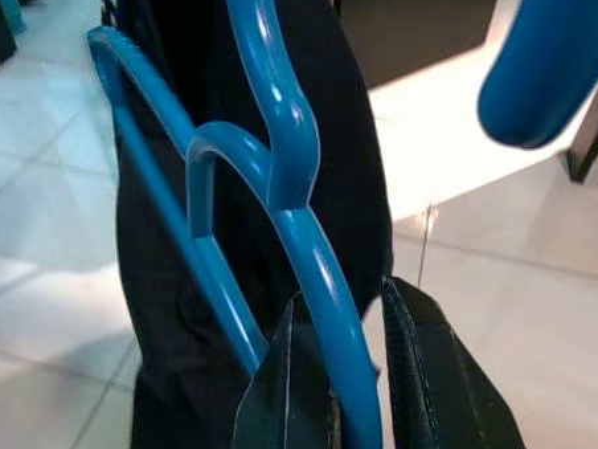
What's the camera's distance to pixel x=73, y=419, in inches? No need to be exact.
roughly 36 inches
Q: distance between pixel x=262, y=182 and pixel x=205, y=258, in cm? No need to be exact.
roughly 7 centimeters
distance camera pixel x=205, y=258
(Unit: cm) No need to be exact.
roughly 15 centimeters
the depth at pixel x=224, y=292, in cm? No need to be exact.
roughly 13 centimeters
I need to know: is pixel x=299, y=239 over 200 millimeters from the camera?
no
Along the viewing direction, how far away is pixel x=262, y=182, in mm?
roughly 83 millimeters
